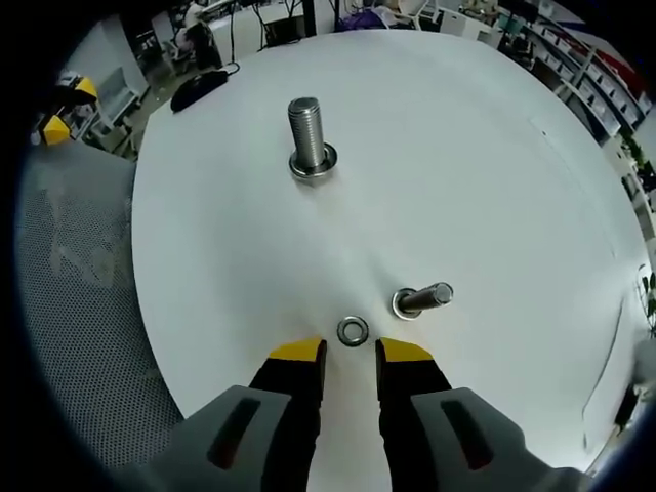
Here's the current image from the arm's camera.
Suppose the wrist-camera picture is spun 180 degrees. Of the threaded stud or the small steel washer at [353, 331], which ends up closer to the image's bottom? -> the threaded stud
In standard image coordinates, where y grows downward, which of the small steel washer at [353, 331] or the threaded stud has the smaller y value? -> the threaded stud
